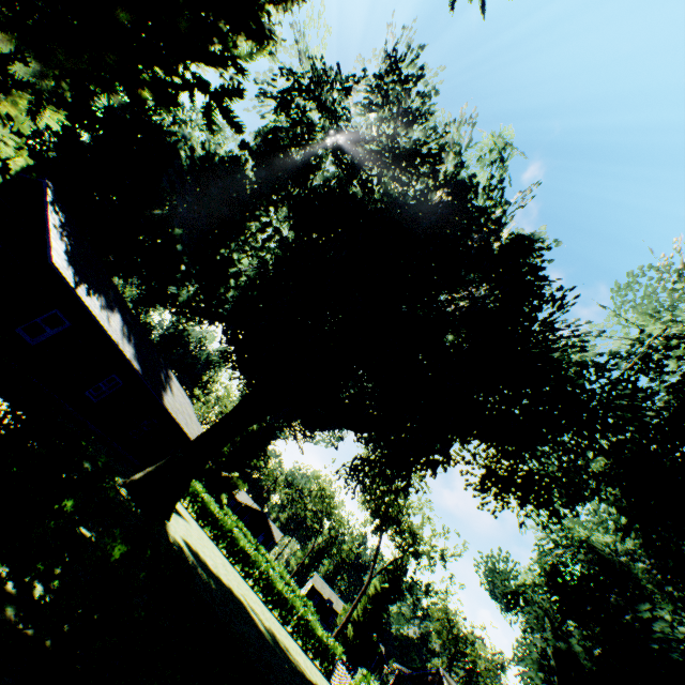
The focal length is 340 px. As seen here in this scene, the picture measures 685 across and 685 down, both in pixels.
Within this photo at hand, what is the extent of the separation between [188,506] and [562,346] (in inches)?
1209

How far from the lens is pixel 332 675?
24.9 metres

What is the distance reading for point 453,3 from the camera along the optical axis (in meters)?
4.92

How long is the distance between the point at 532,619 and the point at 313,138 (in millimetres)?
32449

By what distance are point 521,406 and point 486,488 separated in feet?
16.3

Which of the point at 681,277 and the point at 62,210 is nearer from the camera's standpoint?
the point at 62,210

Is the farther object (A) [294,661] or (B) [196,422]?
(B) [196,422]

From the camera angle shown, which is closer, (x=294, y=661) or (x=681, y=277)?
(x=294, y=661)

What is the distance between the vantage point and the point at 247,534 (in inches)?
2013

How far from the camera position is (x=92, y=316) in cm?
1461

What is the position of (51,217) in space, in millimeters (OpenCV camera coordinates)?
(-12084, -5185, 14242)

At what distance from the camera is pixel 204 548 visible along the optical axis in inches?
867

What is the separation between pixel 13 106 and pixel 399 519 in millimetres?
47099

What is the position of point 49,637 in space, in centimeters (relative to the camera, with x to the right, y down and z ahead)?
(-349, 351, 408)

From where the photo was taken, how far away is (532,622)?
23797 millimetres

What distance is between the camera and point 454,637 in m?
64.2

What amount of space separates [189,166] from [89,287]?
716 cm

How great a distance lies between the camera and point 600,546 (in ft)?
76.8

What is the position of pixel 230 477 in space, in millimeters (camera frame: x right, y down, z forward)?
(-14920, 18061, 45688)

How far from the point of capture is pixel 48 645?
4.70 meters

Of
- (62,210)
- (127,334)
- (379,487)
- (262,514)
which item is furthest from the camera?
(262,514)

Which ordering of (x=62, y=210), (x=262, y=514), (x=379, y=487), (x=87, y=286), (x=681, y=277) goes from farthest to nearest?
(x=262, y=514) → (x=379, y=487) → (x=681, y=277) → (x=62, y=210) → (x=87, y=286)

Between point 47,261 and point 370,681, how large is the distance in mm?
28550
